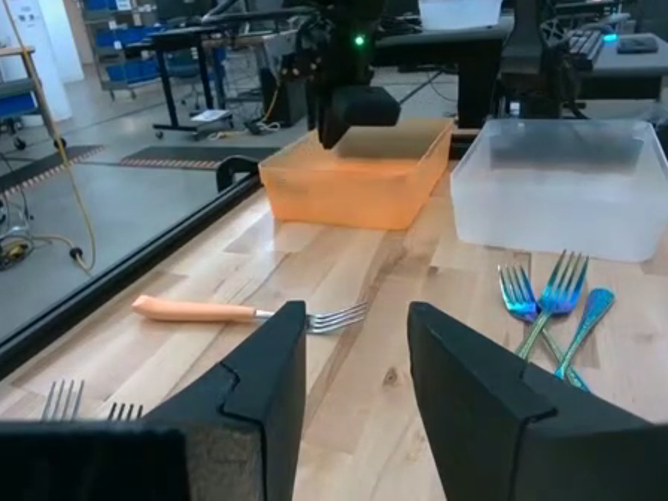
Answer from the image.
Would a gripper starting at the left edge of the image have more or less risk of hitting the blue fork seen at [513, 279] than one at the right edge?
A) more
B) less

B) less

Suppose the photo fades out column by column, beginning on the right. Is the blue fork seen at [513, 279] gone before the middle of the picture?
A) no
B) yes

B) yes

